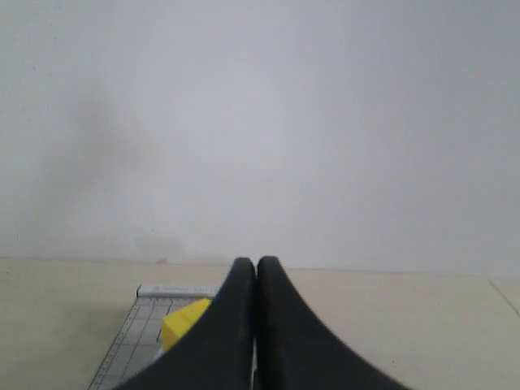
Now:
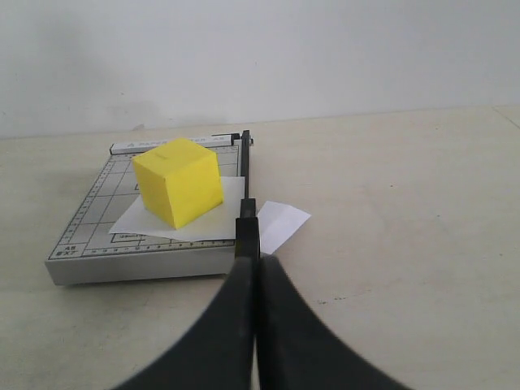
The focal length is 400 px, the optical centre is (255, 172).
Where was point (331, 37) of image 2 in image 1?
[342, 204]
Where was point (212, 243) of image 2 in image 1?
out of view
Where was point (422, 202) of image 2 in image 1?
[422, 383]
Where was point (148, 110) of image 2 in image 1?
[173, 248]
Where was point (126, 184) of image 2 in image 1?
[149, 332]
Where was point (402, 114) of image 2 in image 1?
[405, 277]
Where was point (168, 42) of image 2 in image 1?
[201, 194]
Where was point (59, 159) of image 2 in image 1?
[87, 290]
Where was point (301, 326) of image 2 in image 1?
on the gripper
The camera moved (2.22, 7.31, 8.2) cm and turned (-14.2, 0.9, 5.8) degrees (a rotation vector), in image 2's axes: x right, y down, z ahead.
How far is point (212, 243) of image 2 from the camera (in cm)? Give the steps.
Same point in image 1: out of view, so can't triangulate
Depth by eye ≈ 37.6 cm
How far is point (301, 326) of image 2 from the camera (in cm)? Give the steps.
Same point in image 1: it moves with the camera, so can't triangulate
Depth by eye ≈ 8.0 cm
